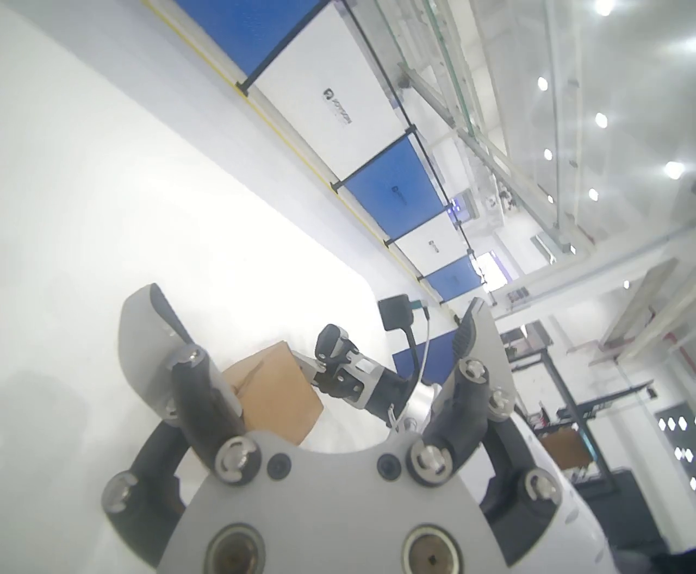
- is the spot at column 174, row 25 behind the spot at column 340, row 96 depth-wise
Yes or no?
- No.
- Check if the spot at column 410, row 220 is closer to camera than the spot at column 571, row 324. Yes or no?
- Yes.
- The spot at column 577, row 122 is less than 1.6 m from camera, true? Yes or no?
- No.
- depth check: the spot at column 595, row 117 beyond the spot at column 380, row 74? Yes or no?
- Yes.
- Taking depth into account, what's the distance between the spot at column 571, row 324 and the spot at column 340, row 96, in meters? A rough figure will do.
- They're about 6.8 m apart.
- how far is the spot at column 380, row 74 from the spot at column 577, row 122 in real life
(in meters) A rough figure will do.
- I get 3.8 m.
